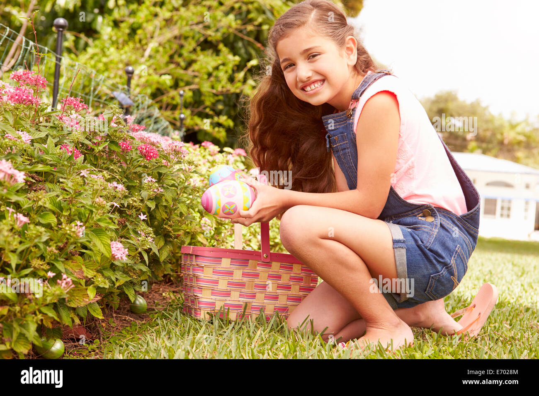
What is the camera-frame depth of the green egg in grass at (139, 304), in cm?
224.0
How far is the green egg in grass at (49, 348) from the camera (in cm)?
164.1
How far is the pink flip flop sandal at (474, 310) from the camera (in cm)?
220.3
